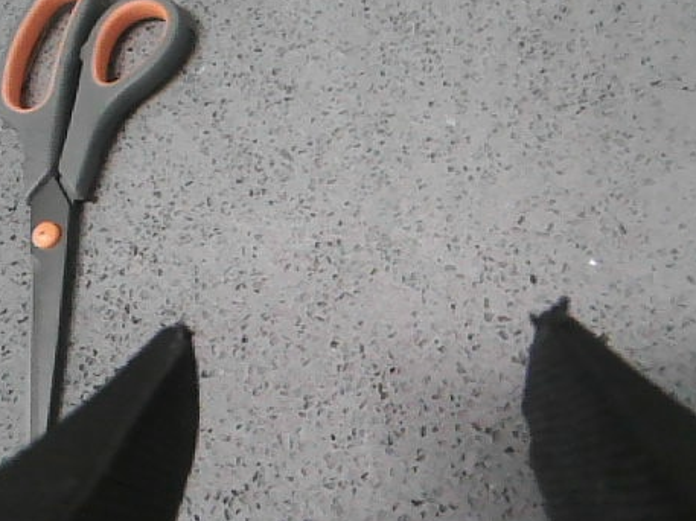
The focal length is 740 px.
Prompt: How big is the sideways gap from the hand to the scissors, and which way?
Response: 11.5 cm left.

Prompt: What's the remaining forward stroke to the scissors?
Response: 18.4 cm.

